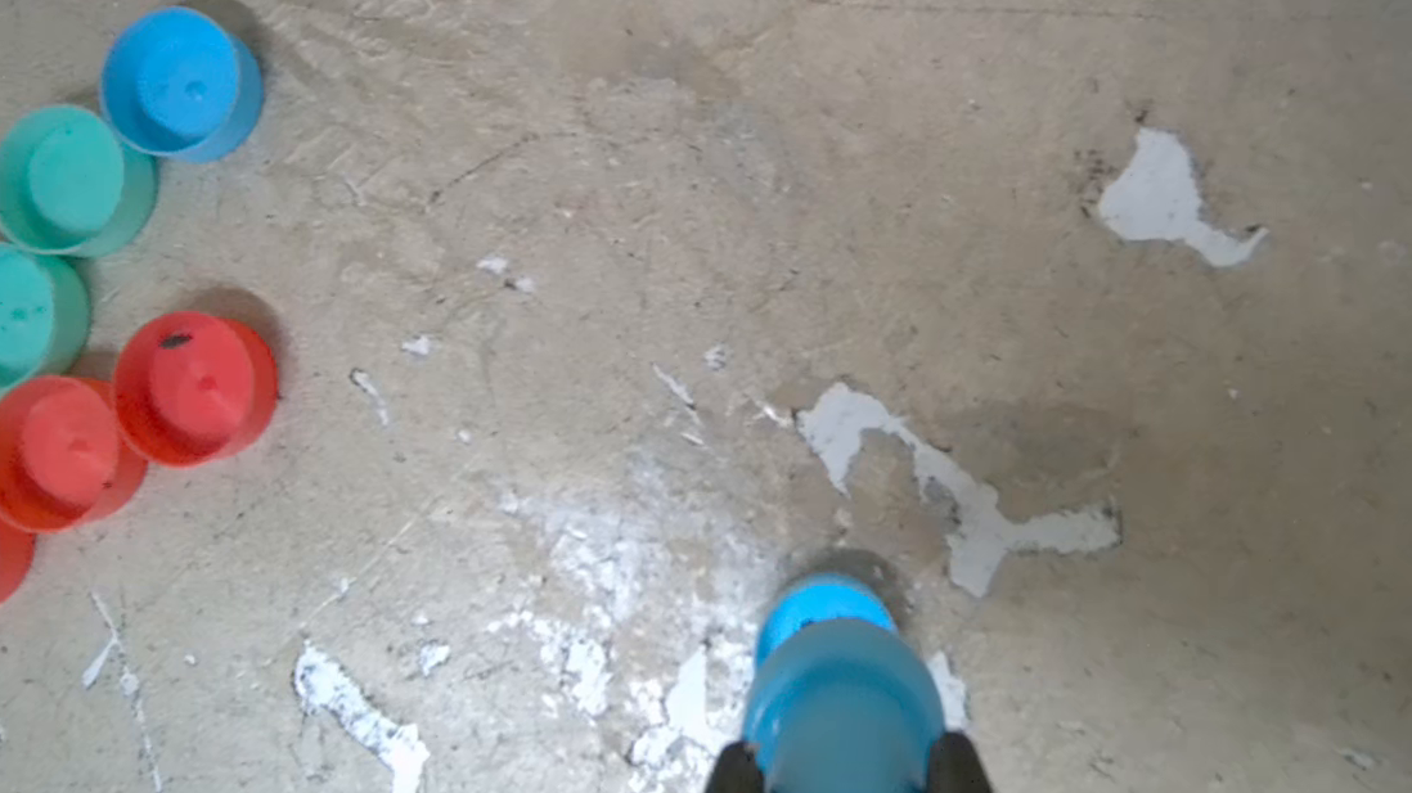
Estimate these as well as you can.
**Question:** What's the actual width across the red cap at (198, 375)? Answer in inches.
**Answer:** 1.2 inches

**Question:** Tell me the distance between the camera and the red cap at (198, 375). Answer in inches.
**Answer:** 6.5 inches

